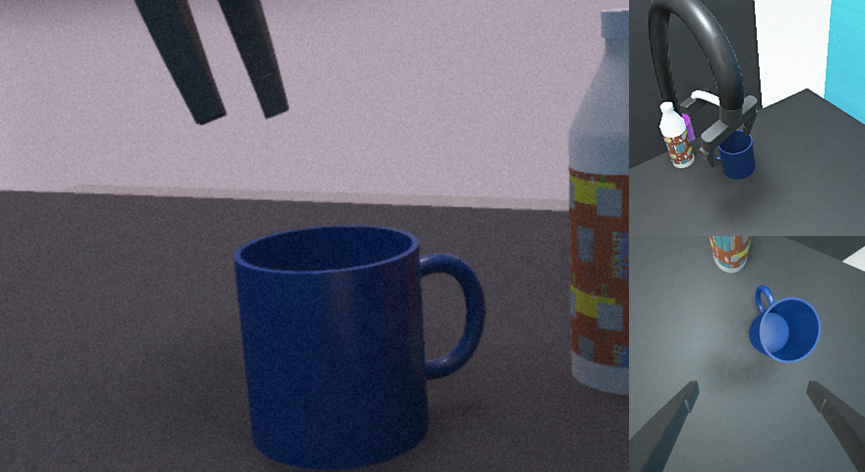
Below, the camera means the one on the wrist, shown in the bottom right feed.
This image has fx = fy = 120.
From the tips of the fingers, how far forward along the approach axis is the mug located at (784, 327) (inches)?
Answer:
Roughly 6.7 in ahead of the tips.
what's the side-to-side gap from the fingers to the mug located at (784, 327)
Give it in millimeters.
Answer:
That's 80 mm right.
